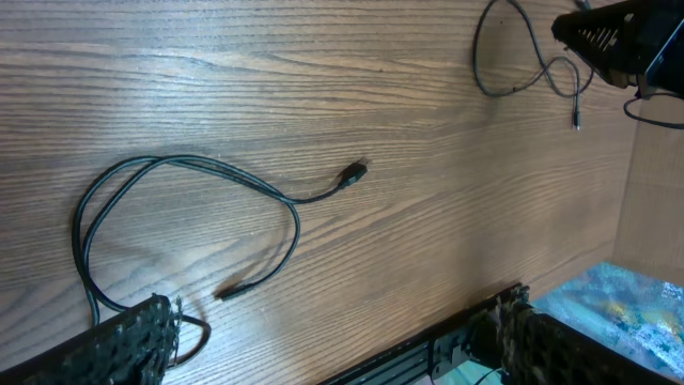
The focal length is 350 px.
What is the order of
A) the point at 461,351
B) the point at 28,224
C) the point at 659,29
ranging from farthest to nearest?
the point at 461,351, the point at 659,29, the point at 28,224

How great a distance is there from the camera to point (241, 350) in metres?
0.349

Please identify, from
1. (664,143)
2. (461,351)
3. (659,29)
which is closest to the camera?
(659,29)

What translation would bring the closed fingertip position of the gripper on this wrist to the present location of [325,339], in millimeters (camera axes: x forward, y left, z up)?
(310, 20, -137)

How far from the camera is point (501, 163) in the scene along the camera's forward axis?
1.703 ft

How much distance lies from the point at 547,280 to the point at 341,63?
0.609m

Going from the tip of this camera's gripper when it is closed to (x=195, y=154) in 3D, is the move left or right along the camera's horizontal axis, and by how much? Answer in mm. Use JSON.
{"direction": "left", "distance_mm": 122}

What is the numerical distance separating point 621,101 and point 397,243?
0.614 m

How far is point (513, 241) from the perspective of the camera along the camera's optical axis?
583 millimetres

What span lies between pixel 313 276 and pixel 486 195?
295mm

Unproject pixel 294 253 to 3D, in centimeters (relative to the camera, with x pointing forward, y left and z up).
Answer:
(35.9, 5.0, -6.3)

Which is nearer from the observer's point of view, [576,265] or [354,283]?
[354,283]

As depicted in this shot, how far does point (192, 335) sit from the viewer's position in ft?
1.045

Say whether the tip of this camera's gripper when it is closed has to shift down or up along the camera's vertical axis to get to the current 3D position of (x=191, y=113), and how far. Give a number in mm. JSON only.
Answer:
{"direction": "up", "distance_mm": 98}

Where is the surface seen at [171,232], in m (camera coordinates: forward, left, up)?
(0.290, 0.144, -0.033)

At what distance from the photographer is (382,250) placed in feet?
1.393

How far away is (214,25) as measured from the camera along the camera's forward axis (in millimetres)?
275

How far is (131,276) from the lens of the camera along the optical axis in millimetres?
280

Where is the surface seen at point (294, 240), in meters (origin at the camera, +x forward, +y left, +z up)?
(0.348, 0.049, -0.047)

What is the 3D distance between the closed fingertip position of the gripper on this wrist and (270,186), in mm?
243

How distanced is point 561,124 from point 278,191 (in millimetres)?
519

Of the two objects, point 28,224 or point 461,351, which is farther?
point 461,351

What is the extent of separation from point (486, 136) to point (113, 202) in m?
0.447

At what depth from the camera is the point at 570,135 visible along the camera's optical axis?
61.2cm

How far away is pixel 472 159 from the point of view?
481mm

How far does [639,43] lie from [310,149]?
292 millimetres

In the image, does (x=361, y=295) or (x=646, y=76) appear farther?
(x=361, y=295)
